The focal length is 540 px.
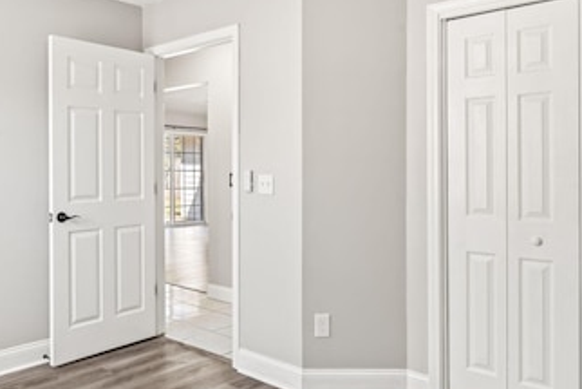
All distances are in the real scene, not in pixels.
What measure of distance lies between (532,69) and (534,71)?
0.01 meters

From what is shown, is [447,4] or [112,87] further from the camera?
[112,87]

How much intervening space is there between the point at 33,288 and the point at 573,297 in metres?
3.06

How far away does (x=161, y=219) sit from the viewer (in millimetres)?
4076

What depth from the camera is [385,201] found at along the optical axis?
3.16m

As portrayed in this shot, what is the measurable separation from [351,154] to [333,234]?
1.53ft

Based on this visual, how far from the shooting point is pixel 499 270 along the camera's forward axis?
2.93m

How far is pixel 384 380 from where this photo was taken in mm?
3193

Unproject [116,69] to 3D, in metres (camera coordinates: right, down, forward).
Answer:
(-1.23, -0.88, 3.62)

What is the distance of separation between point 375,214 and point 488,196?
591mm

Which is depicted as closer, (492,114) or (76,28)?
(492,114)

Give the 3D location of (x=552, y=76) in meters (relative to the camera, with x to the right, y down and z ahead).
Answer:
(1.22, -0.57, 2.72)

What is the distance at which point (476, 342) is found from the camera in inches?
119

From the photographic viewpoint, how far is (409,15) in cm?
308

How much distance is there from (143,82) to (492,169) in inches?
94.2

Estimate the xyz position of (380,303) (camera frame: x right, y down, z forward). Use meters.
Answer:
(0.48, 0.60, 3.19)

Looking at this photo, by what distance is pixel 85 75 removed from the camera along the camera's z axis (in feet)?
11.3

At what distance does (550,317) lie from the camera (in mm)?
2817

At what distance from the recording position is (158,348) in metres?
3.82

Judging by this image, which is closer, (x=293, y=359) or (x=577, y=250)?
(x=577, y=250)

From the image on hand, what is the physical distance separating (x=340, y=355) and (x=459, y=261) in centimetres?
85
